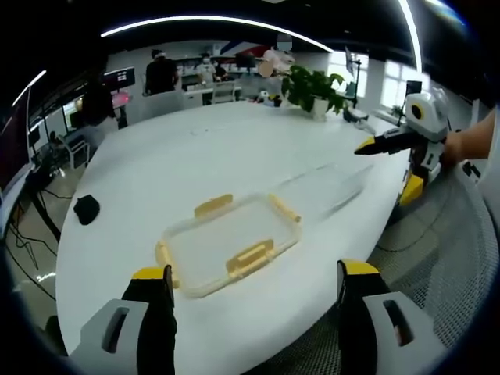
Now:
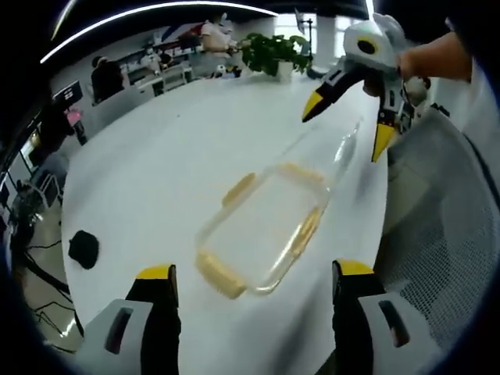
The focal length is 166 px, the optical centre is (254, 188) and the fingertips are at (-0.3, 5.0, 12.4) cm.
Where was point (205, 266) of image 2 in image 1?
[158, 253]
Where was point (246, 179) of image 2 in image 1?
[222, 198]
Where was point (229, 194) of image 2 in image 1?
[202, 206]
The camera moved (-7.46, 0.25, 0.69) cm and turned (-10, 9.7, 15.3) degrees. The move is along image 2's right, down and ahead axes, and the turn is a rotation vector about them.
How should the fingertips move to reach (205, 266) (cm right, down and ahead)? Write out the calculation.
Same point in image 1: (158, 253)
Lens distortion: too large to triangulate
Depth ≈ 16.2 cm
Right of the camera ≈ -5.4 cm
Down from the camera ≈ 8.4 cm
Offset = (right, down, depth) − fingertips = (-5.4, 8.4, 16.2) − (-0.3, 5.0, 12.4) = (-5.1, 3.4, 3.8) cm
If I closed now, would that point be between the fingertips? no
